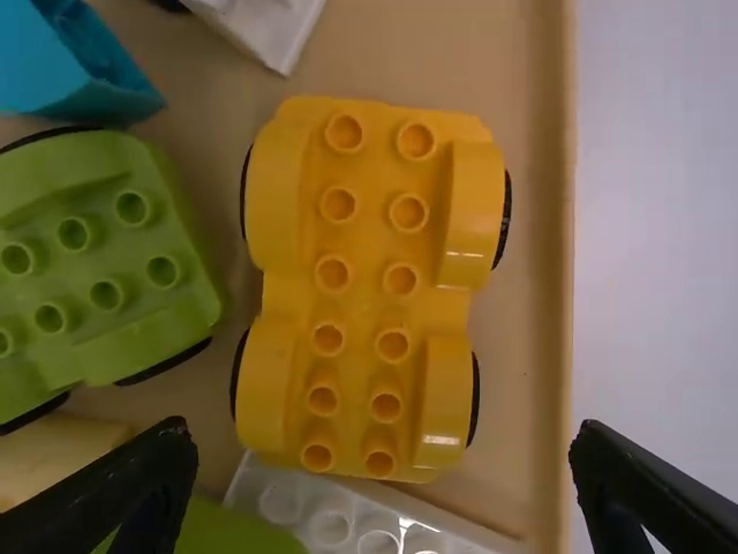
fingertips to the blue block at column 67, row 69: 0.102 m.
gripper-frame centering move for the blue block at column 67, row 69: 0.065 m to the left, then 0.071 m up.
